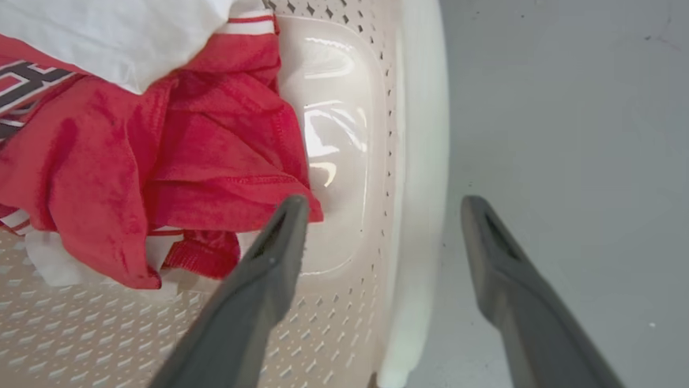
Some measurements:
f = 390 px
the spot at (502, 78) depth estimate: 260 mm
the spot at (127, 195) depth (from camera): 236 mm
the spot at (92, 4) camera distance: 232 mm
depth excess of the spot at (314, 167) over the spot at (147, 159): 52 mm
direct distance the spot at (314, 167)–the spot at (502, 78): 146 mm
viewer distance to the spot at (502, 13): 255 mm
